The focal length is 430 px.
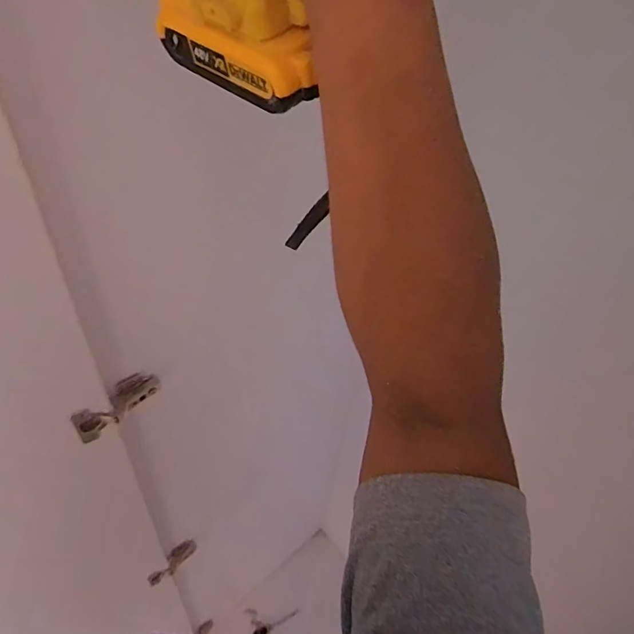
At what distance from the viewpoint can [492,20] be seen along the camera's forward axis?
1.400ft

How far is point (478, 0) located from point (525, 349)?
0.364m

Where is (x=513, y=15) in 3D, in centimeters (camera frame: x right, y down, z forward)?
(19.1, -29.4, 41.5)

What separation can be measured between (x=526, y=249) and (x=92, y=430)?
1.725ft

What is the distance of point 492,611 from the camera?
7.67 inches

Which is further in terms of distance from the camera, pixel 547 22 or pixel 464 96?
pixel 464 96

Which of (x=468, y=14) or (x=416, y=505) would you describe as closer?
(x=416, y=505)

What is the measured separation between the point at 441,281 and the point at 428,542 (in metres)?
0.128

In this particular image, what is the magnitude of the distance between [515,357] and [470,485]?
142 millimetres

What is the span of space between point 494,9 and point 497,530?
0.474 metres

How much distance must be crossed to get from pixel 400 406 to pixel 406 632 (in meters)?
0.105

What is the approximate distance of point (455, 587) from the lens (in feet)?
0.640

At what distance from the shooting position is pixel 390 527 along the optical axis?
0.701 feet

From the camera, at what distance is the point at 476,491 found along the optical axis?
0.210 m

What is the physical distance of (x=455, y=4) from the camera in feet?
1.451

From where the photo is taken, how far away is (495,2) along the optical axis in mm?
423

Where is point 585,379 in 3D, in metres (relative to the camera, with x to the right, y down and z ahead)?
(0.152, 0.035, 0.241)

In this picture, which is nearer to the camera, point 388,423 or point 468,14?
point 388,423

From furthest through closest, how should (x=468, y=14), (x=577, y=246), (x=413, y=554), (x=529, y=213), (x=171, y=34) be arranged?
(x=468, y=14) > (x=529, y=213) > (x=577, y=246) > (x=171, y=34) > (x=413, y=554)

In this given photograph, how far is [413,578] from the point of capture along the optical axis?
0.200 meters

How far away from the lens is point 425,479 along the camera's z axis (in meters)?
0.217

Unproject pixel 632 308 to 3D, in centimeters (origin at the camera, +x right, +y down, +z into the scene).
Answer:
(17.3, -0.5, 23.4)

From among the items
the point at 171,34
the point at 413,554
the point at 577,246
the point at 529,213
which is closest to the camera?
the point at 413,554
